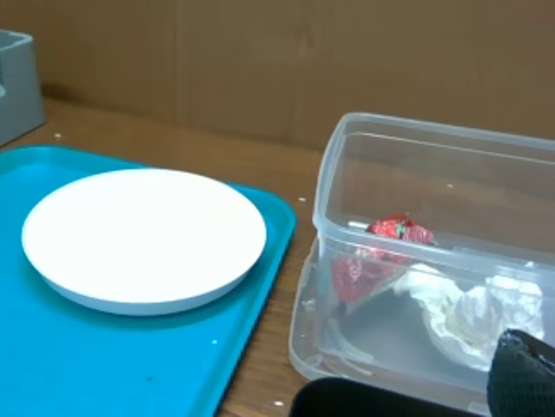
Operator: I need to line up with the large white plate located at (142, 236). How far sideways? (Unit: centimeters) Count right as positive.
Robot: -6.6
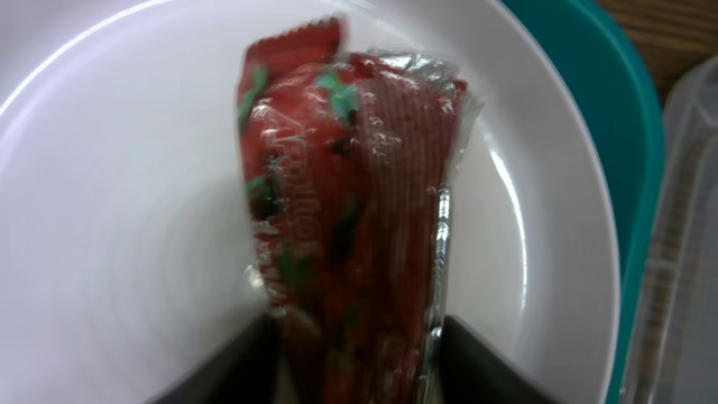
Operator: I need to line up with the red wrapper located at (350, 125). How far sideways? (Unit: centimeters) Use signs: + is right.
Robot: -0.1
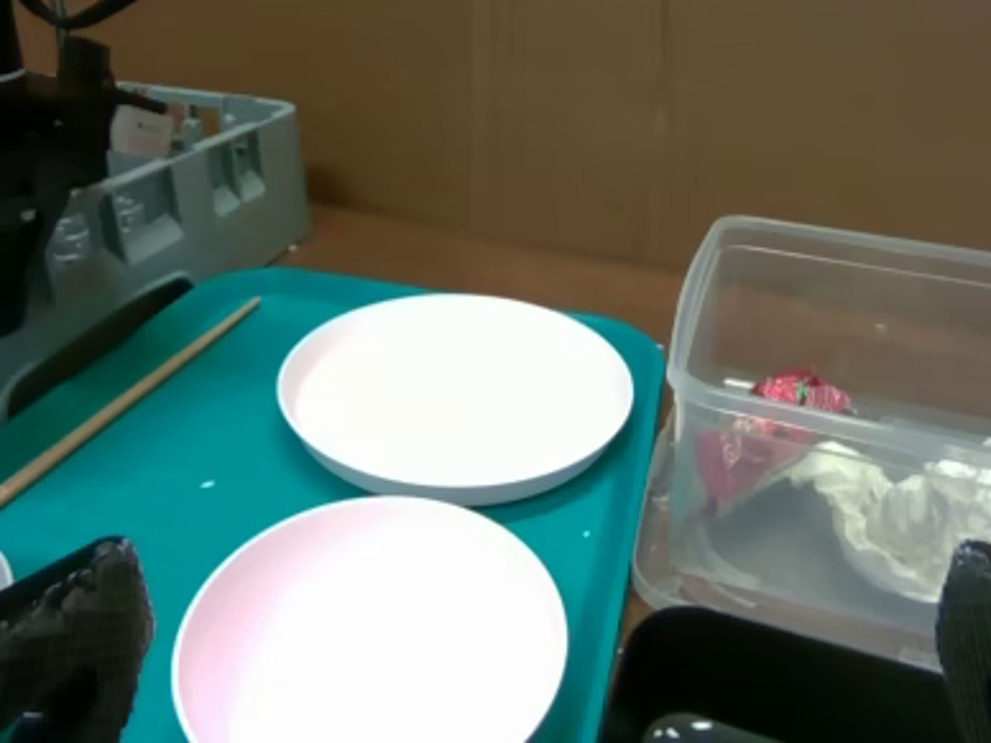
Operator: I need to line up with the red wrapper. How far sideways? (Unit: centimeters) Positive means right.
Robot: +7.3
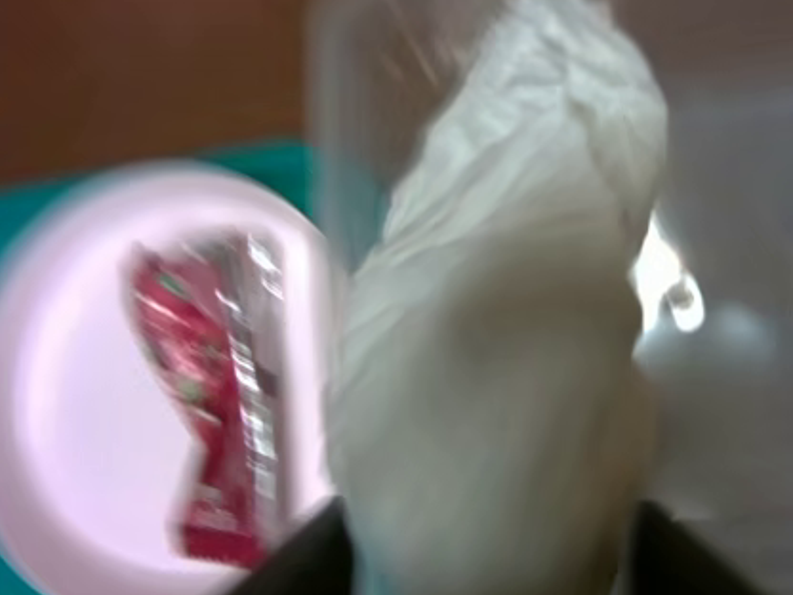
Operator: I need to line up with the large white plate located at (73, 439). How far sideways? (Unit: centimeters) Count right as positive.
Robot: -18.4
